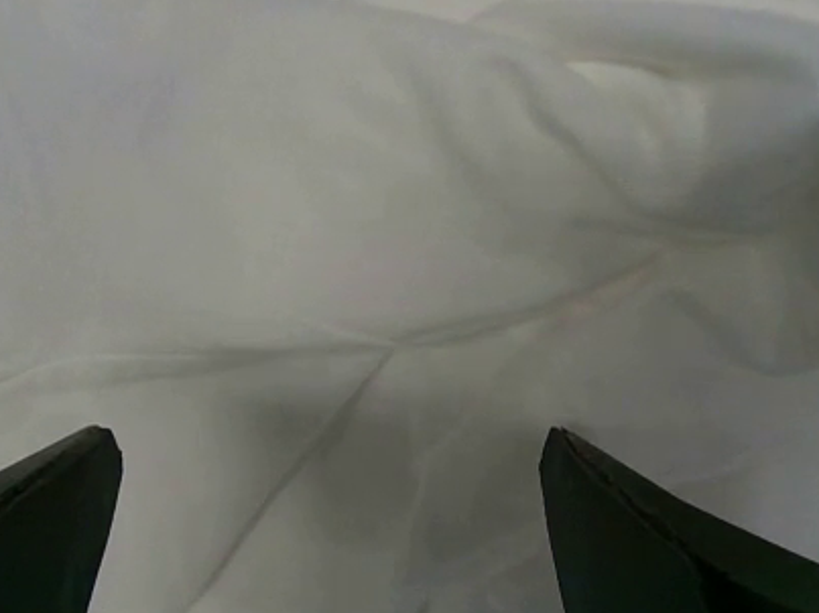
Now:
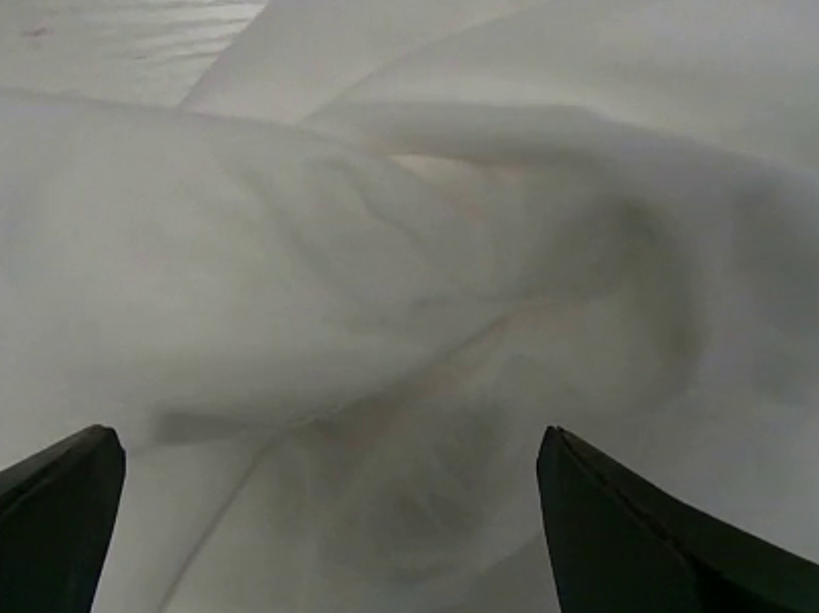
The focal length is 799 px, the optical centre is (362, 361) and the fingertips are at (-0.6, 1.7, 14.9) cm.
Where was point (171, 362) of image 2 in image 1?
[295, 272]
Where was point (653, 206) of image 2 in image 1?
out of view
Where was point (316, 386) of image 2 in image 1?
[442, 310]
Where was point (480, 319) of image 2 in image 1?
[635, 251]
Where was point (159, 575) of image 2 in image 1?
[251, 492]
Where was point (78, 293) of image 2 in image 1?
[213, 189]
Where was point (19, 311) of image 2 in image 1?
[153, 202]
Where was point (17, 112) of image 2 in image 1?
[170, 2]
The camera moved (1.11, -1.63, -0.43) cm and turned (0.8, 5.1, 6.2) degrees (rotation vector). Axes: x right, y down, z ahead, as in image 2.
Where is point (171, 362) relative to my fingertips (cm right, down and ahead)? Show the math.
In image 1: (295, 272)
Lens distortion: small
Corrected for the turn = (295, 272) rotated by (-0.8, -5.1, -6.2) degrees = (214, 294)
Parallax in y = 294 − 362 = -68 px
Pixels from centre = 294 − 361 = -67 px
Depth = (focal length × move down − pixels from centre × move ahead) ÷ parallax = (799 × (-1.63) − (-67) × (-0.43)) ÷ (-68) = (-1302.37 − 28.81) ÷ (-68) = -1331.18 ÷ (-68) = 19.6 cm
Right of the camera = (x − centre x) × depth ÷ focal length = (171 − 362) × 19.6 ÷ 799 = -4.7 cm
Down from the camera = (y − centre y) × depth ÷ focal length = (362 − 361) × 19.6 ÷ 799 = 0.0 cm
Offset = (right, down, depth) − fingertips = (-4.7, 0.0, 19.6) − (-0.6, 1.7, 14.9) = (-4.1, -1.7, 4.7) cm
Would the fingertips close on that exact spot? no
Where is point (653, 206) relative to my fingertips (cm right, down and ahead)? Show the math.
In image 1: out of view, so can't triangulate
Estimated depth ≈ 17.3 cm
Right of the camera = (x − centre x) × depth ÷ focal length = (653 − 362) × 17.3 ÷ 799 = 6.3 cm
Down from the camera = (y − centre y) × depth ÷ focal length = (206 − 361) × 17.3 ÷ 799 = -3.4 cm
Offset = (right, down, depth) − fingertips = (6.3, -3.4, 17.3) − (-0.6, 1.7, 14.9) = (6.9, -5.1, 2.4) cm
Would the fingertips close on that exact spot? no
